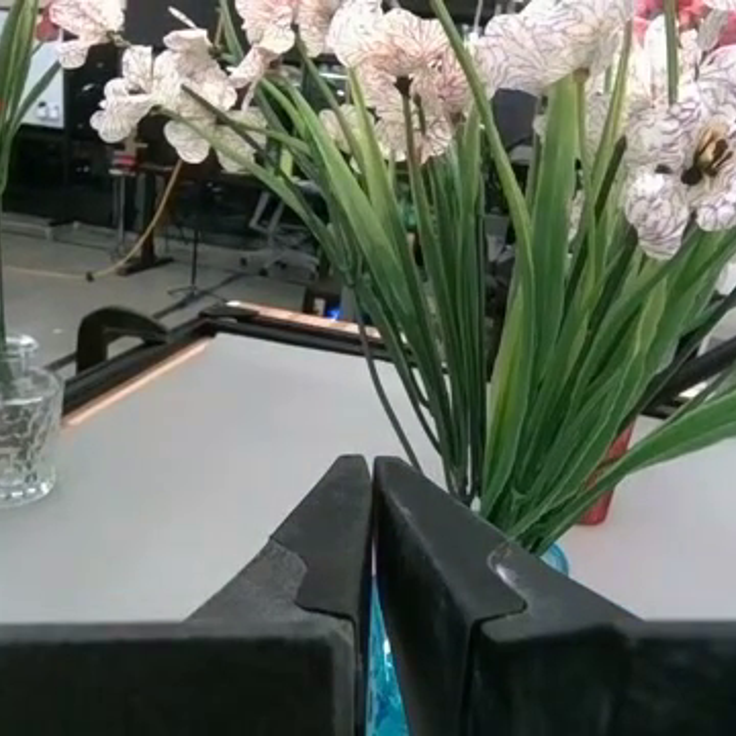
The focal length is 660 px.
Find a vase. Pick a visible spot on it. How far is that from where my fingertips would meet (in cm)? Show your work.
Where the fingertips would meet: pixel (370, 490), depth ≈ 11.0 cm
Vase: pixel (1, 395), depth ≈ 39.5 cm
Ahead = object depth − fingertip depth = 39.5 − 11.0 = 28.5 cm
Right of the fingertips ≈ -19.5 cm
Down from the fingertips ≈ -0.7 cm
Distance = √(ahead² + right² + down²) = √(28.5² + (-19.5)² + (-0.7)²) = 34.5 cm
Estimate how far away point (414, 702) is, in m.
0.081
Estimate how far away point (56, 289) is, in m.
4.076
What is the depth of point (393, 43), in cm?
16.7
